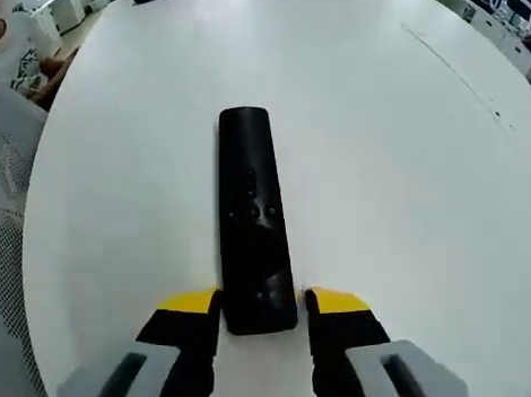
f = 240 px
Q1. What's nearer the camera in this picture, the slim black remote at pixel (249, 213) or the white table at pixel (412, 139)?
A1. The slim black remote

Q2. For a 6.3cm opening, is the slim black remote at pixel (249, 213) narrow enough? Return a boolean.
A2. True

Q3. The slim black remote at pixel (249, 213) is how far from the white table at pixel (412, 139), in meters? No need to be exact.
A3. 0.16m

